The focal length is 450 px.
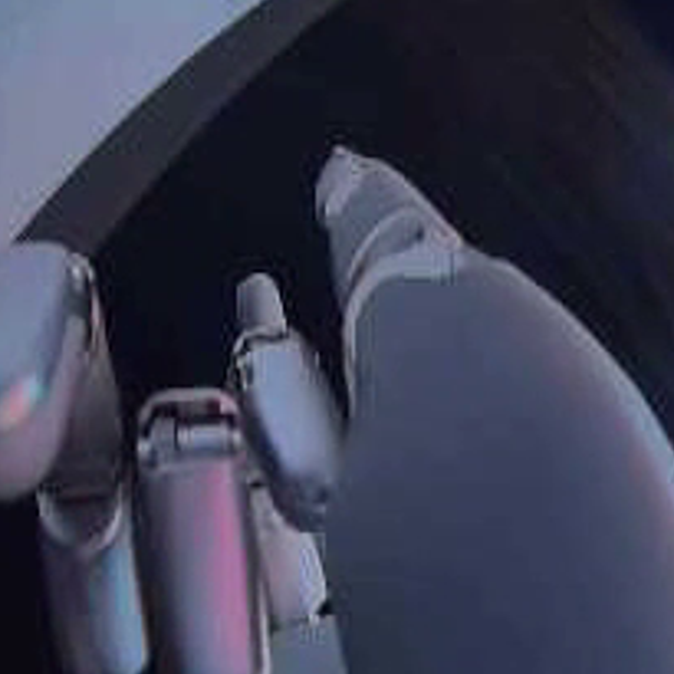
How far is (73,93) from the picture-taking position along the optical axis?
20.3cm

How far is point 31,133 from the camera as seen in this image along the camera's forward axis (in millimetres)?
187

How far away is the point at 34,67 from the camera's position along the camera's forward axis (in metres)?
0.164

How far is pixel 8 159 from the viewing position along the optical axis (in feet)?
0.591

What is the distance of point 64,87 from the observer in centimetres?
19.2

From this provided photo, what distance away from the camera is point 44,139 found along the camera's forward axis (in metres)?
0.200

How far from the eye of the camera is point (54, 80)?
18.2 cm

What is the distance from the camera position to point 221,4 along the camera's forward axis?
0.287 meters

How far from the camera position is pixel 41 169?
210 millimetres
